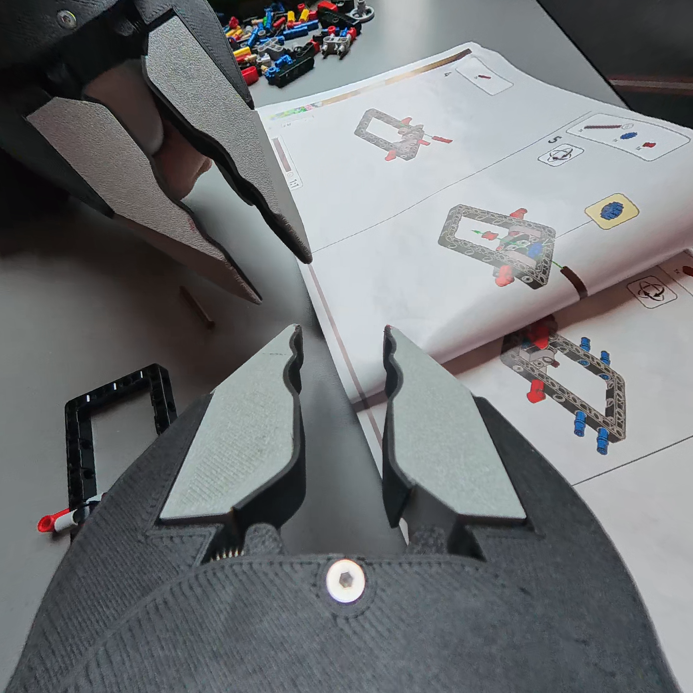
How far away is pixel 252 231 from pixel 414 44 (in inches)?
9.11

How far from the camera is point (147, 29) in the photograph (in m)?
0.130

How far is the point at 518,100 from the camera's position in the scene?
229 mm

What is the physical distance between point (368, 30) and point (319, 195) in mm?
213

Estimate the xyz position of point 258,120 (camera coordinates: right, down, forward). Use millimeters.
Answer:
(-37, -95, 141)

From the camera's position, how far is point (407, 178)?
0.214 m

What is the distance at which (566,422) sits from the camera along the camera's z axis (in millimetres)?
141

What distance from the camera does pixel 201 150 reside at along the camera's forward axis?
0.480 ft

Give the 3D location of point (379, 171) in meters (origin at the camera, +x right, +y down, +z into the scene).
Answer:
(0.022, -0.117, 0.224)

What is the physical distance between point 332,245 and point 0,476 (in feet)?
0.740

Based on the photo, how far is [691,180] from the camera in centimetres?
14.0

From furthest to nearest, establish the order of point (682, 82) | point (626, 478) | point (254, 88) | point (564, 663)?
1. point (254, 88)
2. point (682, 82)
3. point (626, 478)
4. point (564, 663)

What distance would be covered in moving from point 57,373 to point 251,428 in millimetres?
189

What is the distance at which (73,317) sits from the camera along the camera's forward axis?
0.695ft

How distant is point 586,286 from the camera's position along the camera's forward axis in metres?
0.146

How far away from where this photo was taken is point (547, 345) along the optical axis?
0.157 m

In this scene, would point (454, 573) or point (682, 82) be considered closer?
point (454, 573)

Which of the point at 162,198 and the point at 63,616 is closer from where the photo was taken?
the point at 63,616

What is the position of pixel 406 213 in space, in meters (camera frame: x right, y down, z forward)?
(0.036, -0.079, 0.199)

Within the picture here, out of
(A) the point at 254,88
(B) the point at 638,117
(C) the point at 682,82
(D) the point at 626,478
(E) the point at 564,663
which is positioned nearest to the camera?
(E) the point at 564,663

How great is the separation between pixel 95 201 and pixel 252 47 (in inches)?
11.74
